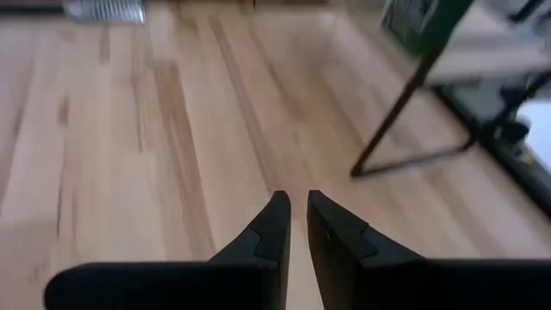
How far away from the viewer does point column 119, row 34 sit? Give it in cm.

Estimated at 43.2 centimetres.

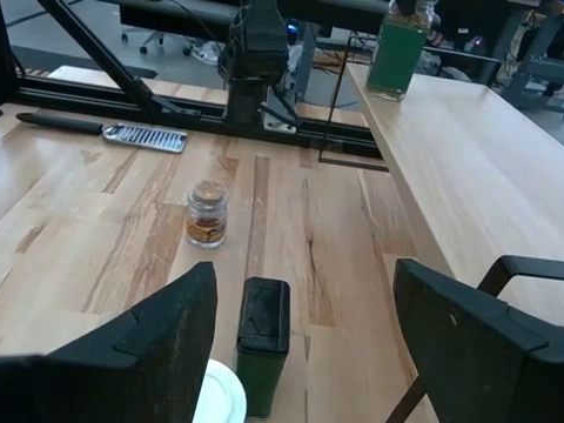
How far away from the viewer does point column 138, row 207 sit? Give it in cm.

Estimated at 42.5 centimetres.

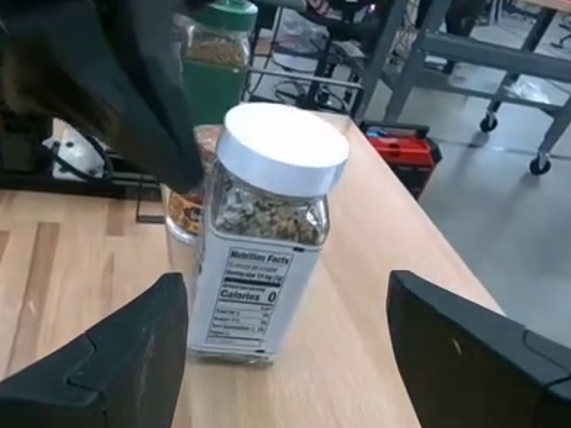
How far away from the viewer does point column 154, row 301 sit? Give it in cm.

Estimated at 8.5 centimetres.

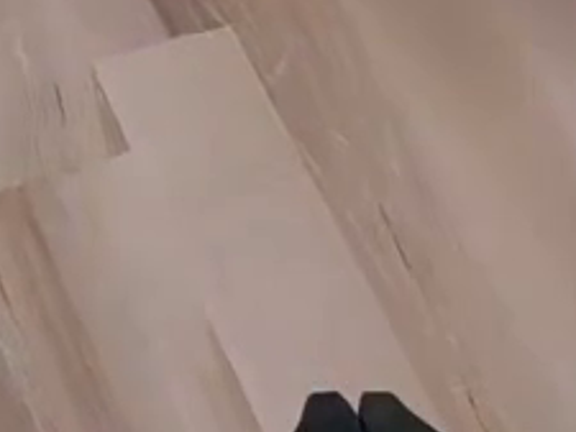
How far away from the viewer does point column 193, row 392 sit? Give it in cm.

Estimated at 20.4 centimetres.

